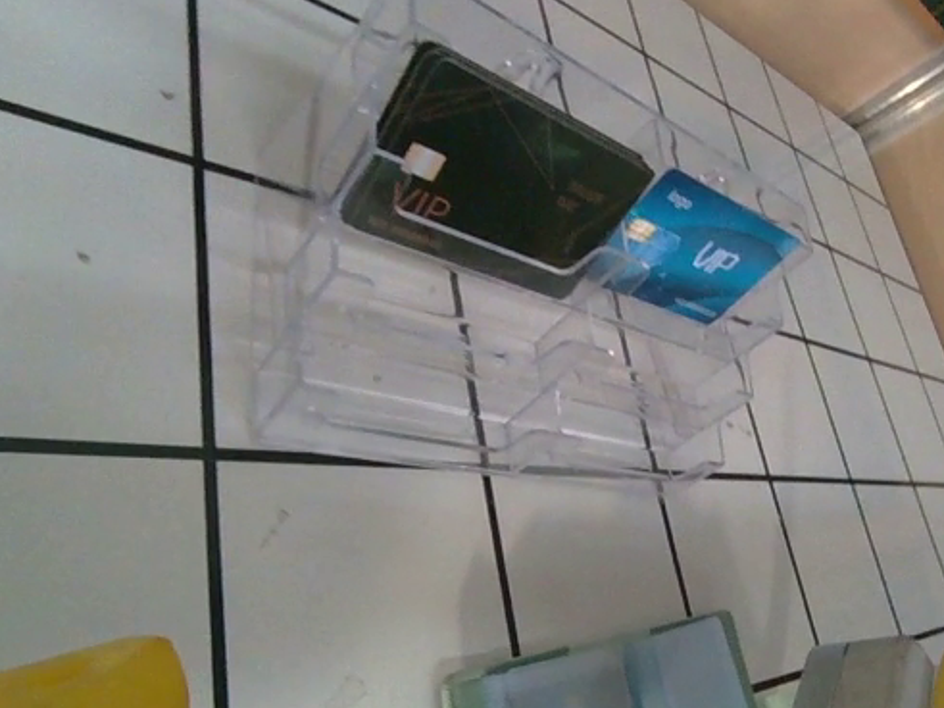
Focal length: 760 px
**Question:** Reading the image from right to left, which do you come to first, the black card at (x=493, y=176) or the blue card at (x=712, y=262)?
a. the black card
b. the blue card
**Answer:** b.

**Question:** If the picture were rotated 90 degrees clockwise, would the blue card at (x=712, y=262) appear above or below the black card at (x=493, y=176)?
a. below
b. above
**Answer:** a.

